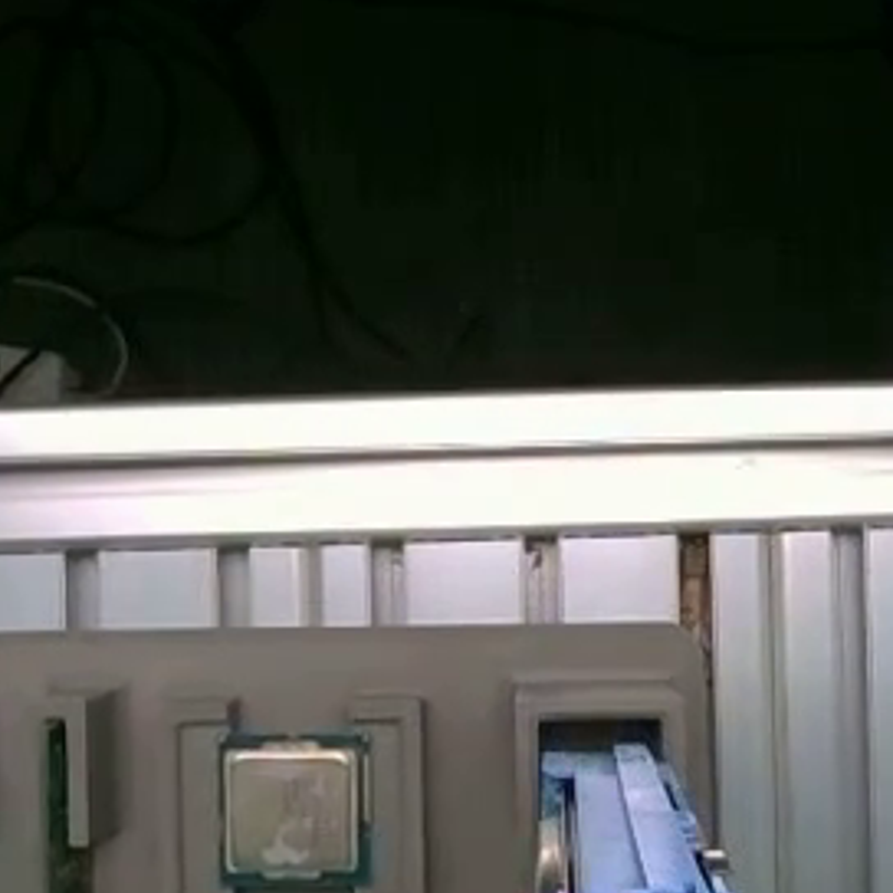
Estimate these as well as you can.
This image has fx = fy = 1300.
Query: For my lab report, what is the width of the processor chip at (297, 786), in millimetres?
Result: 34 mm wide.
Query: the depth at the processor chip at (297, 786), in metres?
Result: About 0.317 m.
